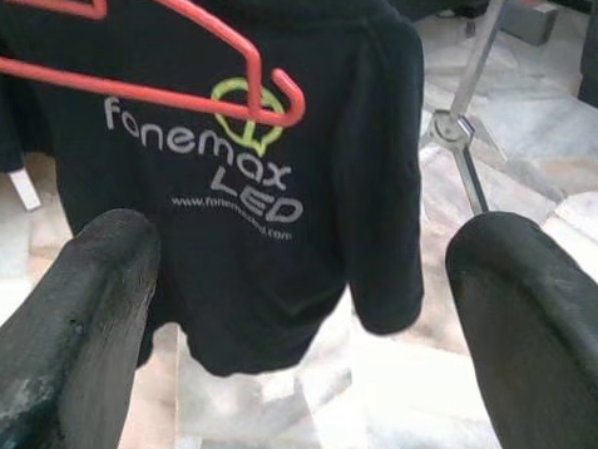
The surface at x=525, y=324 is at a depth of 78 mm.
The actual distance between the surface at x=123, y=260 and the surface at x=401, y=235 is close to 324 mm.
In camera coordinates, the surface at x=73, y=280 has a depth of 71 mm.
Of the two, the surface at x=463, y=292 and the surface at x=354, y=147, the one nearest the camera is the surface at x=463, y=292.
